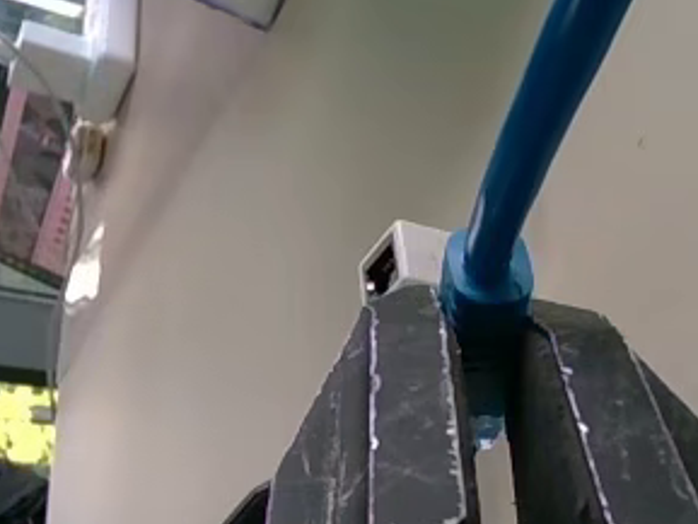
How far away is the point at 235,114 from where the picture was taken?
17.28 inches

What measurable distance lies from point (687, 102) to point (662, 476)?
0.422 ft

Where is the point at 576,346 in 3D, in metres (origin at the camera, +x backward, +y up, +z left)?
(-0.083, -0.007, -0.020)

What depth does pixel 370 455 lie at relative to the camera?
2.68 inches

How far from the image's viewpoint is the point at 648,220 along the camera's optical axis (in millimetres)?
182

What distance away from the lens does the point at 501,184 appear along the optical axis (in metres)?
0.083

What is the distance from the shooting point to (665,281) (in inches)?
6.89

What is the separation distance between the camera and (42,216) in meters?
0.803

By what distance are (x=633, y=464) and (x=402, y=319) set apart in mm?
26

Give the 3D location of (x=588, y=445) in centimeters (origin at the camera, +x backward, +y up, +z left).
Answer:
(-6.9, -1.4, -1.8)

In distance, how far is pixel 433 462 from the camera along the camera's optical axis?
67 millimetres

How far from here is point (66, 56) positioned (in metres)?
0.634

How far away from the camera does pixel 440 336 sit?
83 mm

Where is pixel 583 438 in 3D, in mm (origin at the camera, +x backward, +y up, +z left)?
(-70, -13, -17)

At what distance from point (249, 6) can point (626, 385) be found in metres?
0.350
